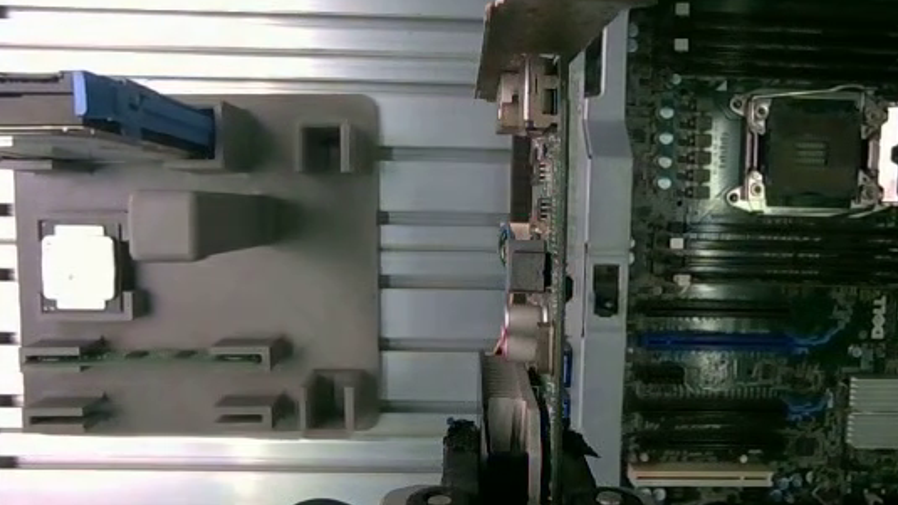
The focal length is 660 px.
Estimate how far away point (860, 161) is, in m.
0.397
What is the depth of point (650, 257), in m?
0.398
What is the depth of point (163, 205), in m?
0.263
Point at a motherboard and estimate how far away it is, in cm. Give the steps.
Location: (824, 272)
Endpoints: (821, 4), (821, 504)
Size in pixels = 504 - 4 = 500 px
Real size ≈ 30.6 cm
Distance from the camera = focal length × real size / size in pixels = 660 × 30.6 / 500 = 40.4 cm
